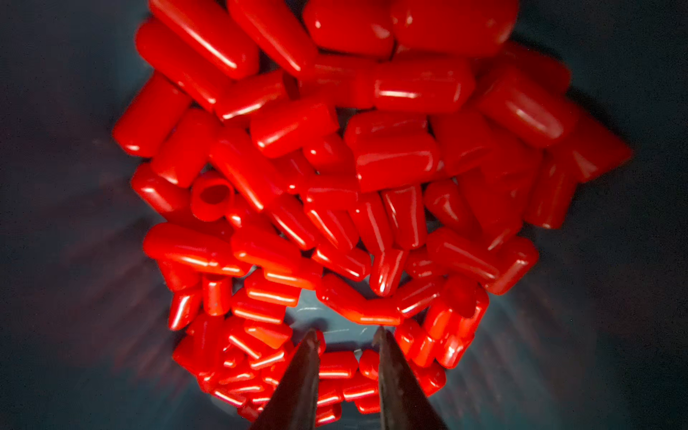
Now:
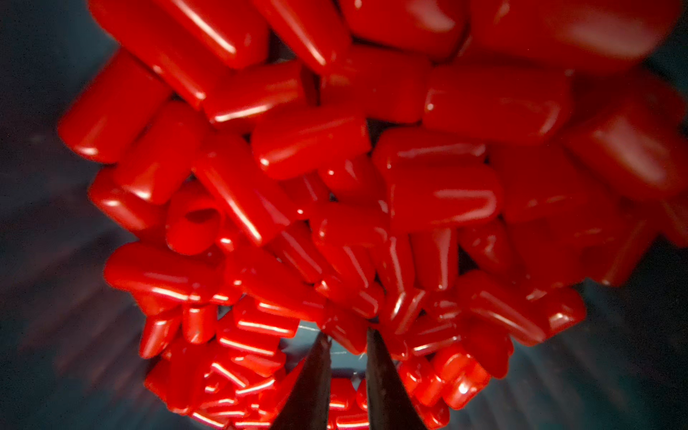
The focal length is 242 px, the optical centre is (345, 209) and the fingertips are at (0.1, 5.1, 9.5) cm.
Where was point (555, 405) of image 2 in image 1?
[535, 356]
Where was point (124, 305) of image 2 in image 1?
[155, 284]
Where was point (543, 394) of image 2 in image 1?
[522, 346]
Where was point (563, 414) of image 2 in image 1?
[542, 364]
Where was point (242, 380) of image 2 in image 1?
[255, 351]
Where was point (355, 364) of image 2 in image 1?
[357, 337]
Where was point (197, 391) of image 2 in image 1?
[218, 366]
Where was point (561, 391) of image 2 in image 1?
[537, 341]
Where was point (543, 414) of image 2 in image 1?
[525, 367]
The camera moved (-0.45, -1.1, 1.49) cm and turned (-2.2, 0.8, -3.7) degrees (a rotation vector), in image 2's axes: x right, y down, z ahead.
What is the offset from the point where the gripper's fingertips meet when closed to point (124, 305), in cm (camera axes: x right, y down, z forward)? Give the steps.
In image 1: (155, 284)
Lens distortion: small
With the camera's turn undone = (155, 284) rotated by (2.2, -0.8, 3.7) degrees = (147, 262)
Parallax in y = 262 - 305 = -43 px
Pixels from centre = 262 - 209 = 53 px
Depth = (focal length × move down - pixels from centre × move ahead) / parallax = (242 × (-1.1) - 53 × 1.49) / (-43) = (-266.2 - 78.97) / (-43) = -345.17 / (-43) = 8.0 cm
Right of the camera ≈ -7.3 cm
Down from the camera ≈ 3.0 cm
Offset = (right, down, depth) - fingertips = (-7.3, 3.0, 8.0) - (0.1, 5.1, 9.5) = (-7.4, -2.1, -1.5) cm
Is that point where the fingertips would close? no
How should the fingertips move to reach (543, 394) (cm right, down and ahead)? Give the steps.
In image 1: (522, 346)
Lens distortion: small
With the camera's turn undone = (522, 346) rotated by (2.2, -0.8, 3.7) degrees = (505, 343)
Parallax in y = 343 - 394 = -51 px
Pixels from centre = 343 - 209 = 134 px
Depth = (focal length × move down - pixels from centre × move ahead) / parallax = (242 × (-1.1) - 134 × 1.49) / (-51) = (-266.2 - 199.66) / (-51) = -465.86 / (-51) = 9.1 cm
Right of the camera ≈ 7.5 cm
Down from the camera ≈ 6.6 cm
Offset = (right, down, depth) - fingertips = (7.5, 6.6, 9.1) - (0.1, 5.1, 9.5) = (7.4, 1.5, -0.4) cm
Is that point where the fingertips would close? no
